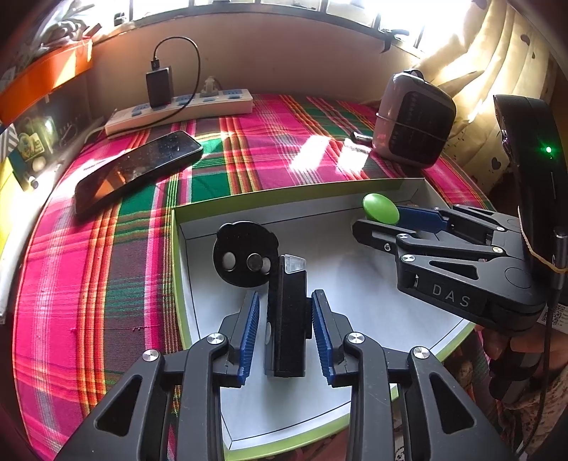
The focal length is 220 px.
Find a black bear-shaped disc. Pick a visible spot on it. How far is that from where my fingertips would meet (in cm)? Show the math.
Where the fingertips would meet: at (283, 297), depth ≈ 13.1 cm
Black bear-shaped disc: at (245, 250), depth ≈ 12.5 cm
Ahead = object depth - fingertip depth = 12.5 - 13.1 = -0.6 cm
Right of the fingertips ≈ -2.2 cm
Down from the fingertips ≈ -2.9 cm
Straight-line distance = √(ahead² + right² + down²) = √((-0.6)² + (-2.2)² + (-2.9)²) = 3.7 cm
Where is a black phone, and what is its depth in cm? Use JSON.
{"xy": [174, 151], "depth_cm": 20.8}
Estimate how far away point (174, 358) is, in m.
0.07
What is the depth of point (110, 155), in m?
0.22
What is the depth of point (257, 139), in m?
0.25
